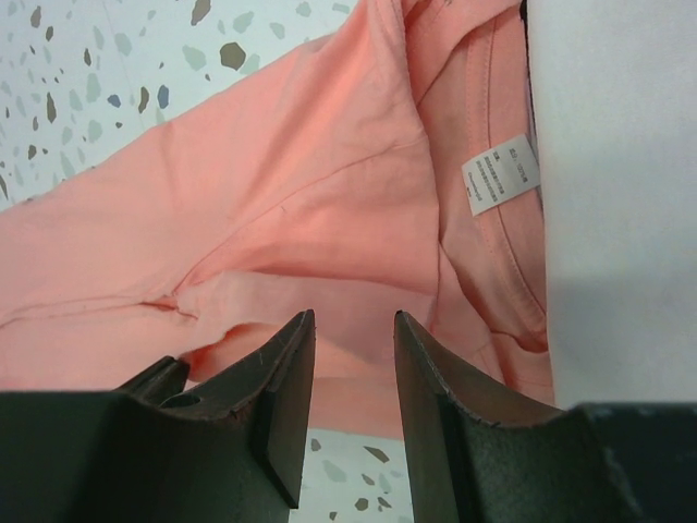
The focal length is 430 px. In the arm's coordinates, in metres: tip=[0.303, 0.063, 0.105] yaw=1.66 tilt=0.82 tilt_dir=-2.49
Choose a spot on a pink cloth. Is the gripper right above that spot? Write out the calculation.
Pink cloth: pixel (306, 190)
Where the gripper would land: (433, 275)
Gap right in the picture ≈ -0.074 m
Gap up in the picture ≈ 0.041 m
Picture right, in the arm's axes = (cos(yaw), sin(yaw)) = (cos(1.66), sin(1.66)) = (-0.089, 0.996)
Picture up, in the arm's axes = (-sin(yaw), cos(yaw)) = (-0.996, -0.089)
Move = gap right × picture right + gap up × picture up = -0.074 × (-0.089, 0.996) + 0.041 × (-0.996, -0.089) = (-0.034, -0.077) m
Goal = tip + move = (0.303, 0.063) + (-0.034, -0.077) = (0.269, -0.014) m
Distance to move = √((-0.034)² + (-0.077)²) = 0.084 m
Lined up (within 0.02 m)? 0.084 ≥ 0.02, so no
